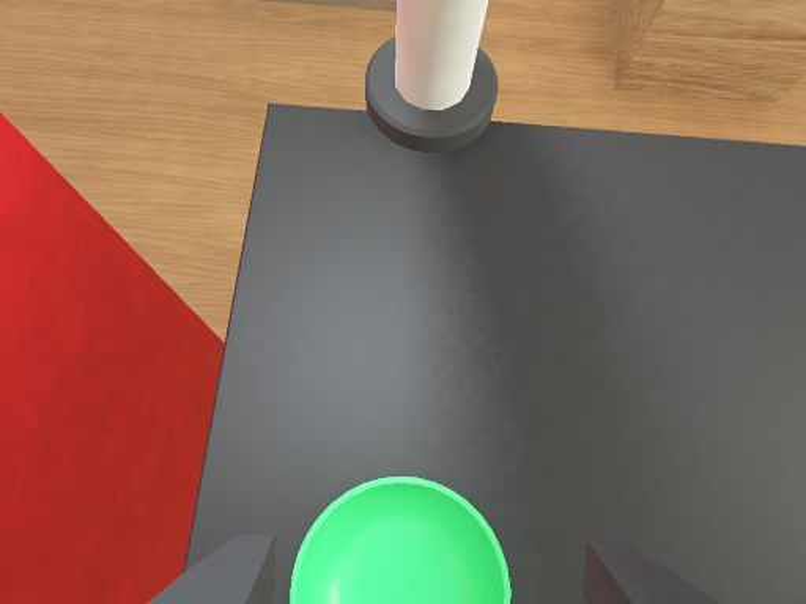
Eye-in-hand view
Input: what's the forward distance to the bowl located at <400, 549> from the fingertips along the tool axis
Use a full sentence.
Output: Along the tool axis, the bowl located at <400, 549> sits beyond the tool tip by 17.5 cm.
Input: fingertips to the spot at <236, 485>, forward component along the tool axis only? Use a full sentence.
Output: The fingertips would draw even with the spot at <236, 485> after a forward move of 19.2 cm.
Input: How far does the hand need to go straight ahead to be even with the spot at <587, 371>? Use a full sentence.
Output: Projected onto the approach axis, the distance from the fingertips to the spot at <587, 371> comes to 22.1 cm.
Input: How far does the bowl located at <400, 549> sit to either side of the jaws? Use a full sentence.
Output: Seen from the wrist camera, the bowl located at <400, 549> is offset from the fingertips by 0.4 cm to the left.
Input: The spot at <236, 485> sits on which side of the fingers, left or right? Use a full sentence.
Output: Compared with the jaws, the spot at <236, 485> is off to the left.
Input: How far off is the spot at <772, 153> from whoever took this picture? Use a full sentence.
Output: Relative to the camera, the spot at <772, 153> sits at a depth of 40.0 cm.
